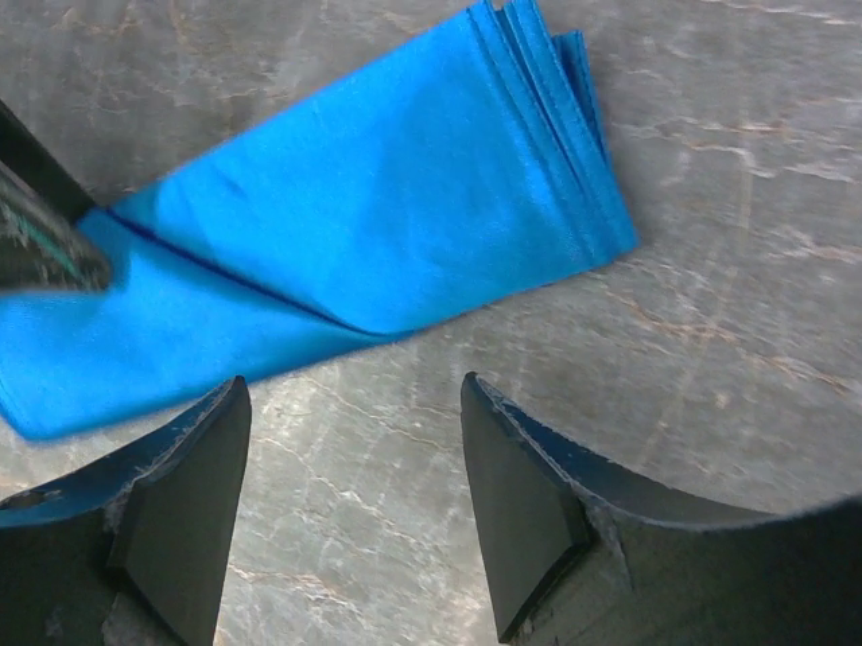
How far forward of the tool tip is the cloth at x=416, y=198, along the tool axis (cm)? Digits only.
7.0
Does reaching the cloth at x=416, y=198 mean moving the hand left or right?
right
